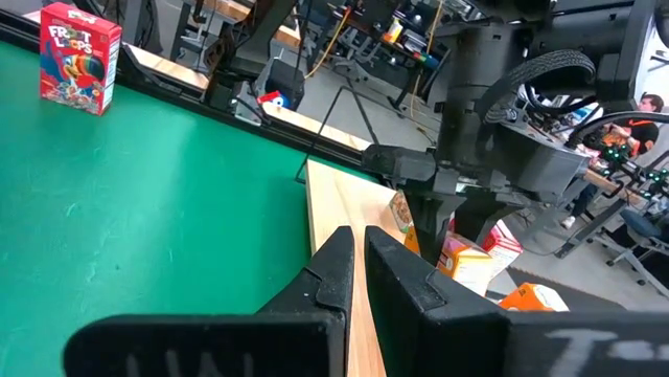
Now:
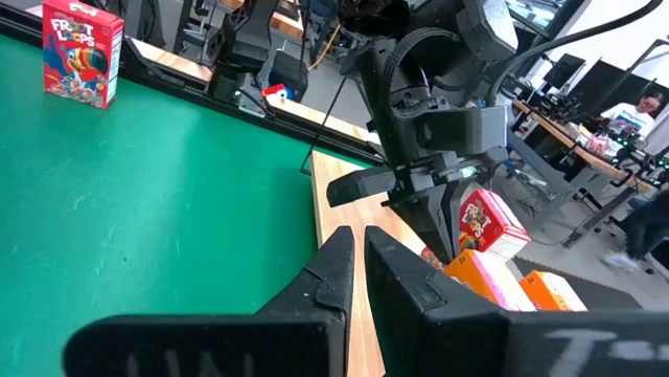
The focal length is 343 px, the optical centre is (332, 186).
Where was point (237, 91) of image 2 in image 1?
[234, 99]
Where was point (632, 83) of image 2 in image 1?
hidden
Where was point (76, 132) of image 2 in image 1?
[71, 138]
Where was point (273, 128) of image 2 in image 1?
[268, 136]
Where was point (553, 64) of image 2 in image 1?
hidden
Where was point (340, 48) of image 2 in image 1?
[337, 57]
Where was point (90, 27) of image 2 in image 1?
[88, 35]
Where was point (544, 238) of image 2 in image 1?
[536, 248]
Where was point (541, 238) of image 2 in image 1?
[534, 248]
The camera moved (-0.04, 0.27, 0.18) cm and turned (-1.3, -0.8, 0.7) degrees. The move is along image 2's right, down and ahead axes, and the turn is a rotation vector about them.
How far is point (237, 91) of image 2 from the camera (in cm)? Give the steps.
Match in image 1: (234, 99)
Lens distortion: small
Corrected for the turn = (234, 99) rotated by (1.3, 0.8, -0.7) degrees = (237, 92)
Parallax in y = 92 - 91 = 1 px, too small to triangulate
Depth ≈ 62.5 cm
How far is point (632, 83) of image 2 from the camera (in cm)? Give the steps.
Match in image 1: hidden, so can't triangulate
Depth ≈ 314.0 cm
